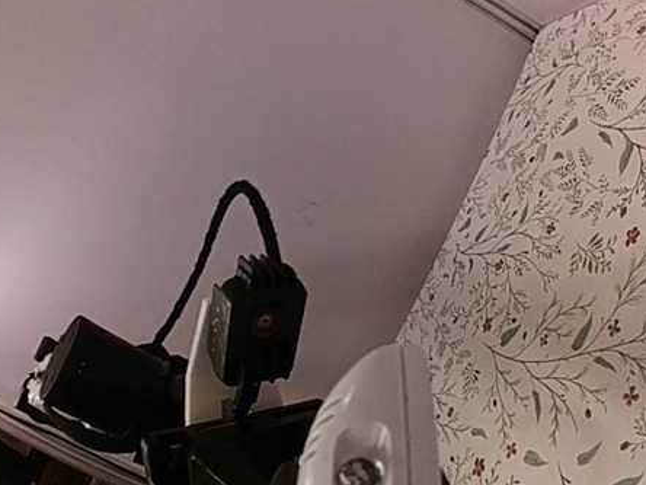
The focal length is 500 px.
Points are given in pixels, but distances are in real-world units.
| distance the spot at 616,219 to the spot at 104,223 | 703 millimeters |
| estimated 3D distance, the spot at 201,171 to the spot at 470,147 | 433 millimeters |
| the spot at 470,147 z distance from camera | 782 millimeters |
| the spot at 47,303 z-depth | 748 millimeters |
